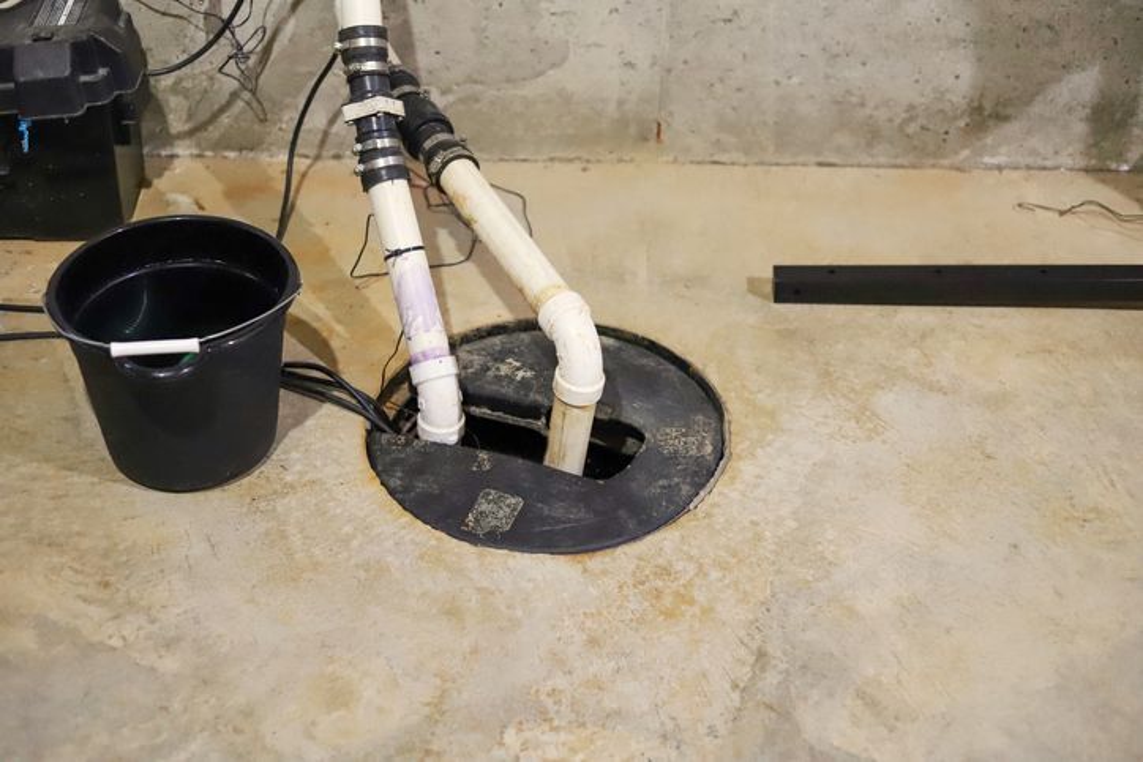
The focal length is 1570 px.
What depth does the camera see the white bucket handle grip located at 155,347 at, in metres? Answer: 1.74
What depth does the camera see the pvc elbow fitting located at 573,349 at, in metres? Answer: 1.95
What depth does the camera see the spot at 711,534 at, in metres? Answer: 1.92
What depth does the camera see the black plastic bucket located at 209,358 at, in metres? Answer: 1.79
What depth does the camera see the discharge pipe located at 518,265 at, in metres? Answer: 2.03
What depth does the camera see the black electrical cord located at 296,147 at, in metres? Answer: 2.56
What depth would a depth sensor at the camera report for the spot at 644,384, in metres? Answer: 2.14
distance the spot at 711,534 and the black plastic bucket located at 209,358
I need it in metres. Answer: 0.64
